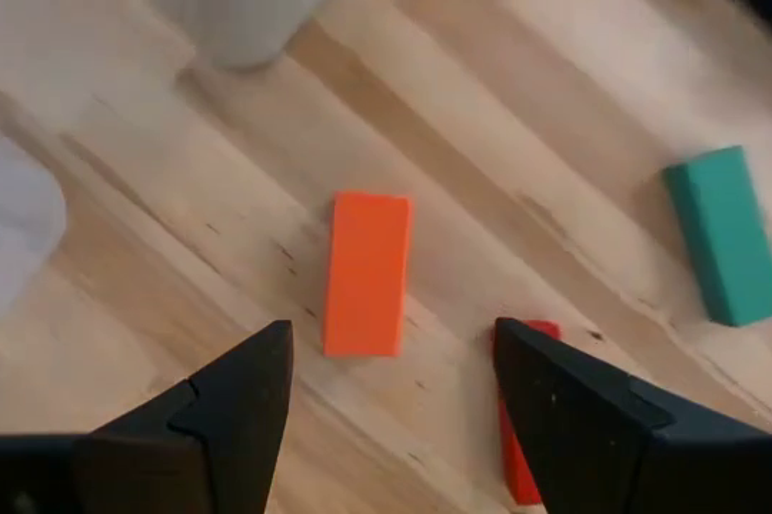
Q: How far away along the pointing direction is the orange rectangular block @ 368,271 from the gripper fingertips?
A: 0.067 m
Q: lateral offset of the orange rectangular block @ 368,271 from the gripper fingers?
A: 0.006 m left
